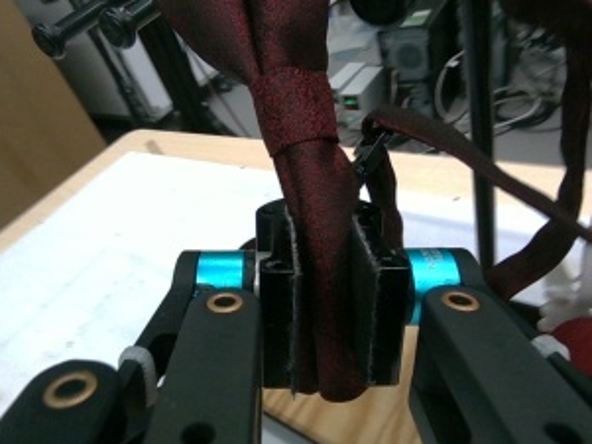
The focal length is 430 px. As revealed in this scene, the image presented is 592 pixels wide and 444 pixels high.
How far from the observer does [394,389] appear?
8.01 inches

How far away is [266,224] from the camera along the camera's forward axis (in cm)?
9.6

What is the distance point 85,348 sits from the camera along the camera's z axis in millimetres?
289

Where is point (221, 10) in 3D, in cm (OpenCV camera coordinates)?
(-1.5, -4.3, 8.5)

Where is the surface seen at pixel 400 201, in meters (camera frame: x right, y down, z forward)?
(0.075, -0.015, 0.313)

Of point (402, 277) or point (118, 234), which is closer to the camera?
point (402, 277)

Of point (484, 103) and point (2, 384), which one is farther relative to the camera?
point (2, 384)

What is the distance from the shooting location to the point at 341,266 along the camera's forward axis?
92 millimetres

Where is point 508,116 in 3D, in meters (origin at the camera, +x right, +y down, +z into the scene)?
(0.690, -0.344, 1.428)

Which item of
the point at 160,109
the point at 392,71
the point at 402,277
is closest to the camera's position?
the point at 402,277

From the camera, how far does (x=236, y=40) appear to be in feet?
0.283

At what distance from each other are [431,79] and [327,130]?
145.0cm

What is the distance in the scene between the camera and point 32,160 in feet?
5.395

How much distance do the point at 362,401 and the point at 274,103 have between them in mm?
163

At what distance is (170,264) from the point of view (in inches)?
13.07

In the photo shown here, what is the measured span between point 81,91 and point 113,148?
185.4cm

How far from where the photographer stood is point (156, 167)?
462mm

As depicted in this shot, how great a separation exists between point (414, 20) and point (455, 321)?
1.459 m

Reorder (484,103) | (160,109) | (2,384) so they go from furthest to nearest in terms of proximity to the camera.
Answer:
1. (160,109)
2. (2,384)
3. (484,103)

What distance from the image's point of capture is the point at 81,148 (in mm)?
1788

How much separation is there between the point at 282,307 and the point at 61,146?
1.940 meters

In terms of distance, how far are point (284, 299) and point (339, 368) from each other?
0.98 inches
